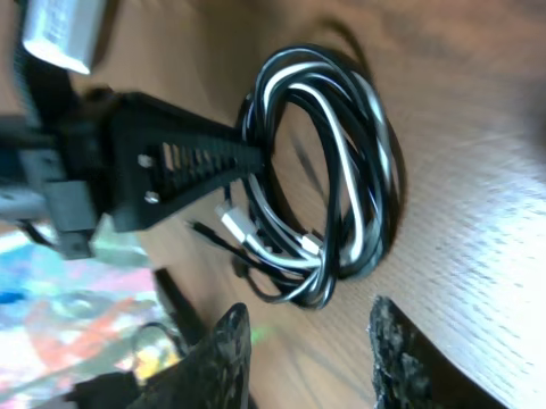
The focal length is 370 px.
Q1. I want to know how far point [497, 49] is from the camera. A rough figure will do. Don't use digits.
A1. ten centimetres

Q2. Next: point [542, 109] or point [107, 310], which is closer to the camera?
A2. point [542, 109]

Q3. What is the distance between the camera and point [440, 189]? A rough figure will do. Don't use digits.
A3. thirteen centimetres

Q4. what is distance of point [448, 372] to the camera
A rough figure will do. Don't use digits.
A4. six centimetres

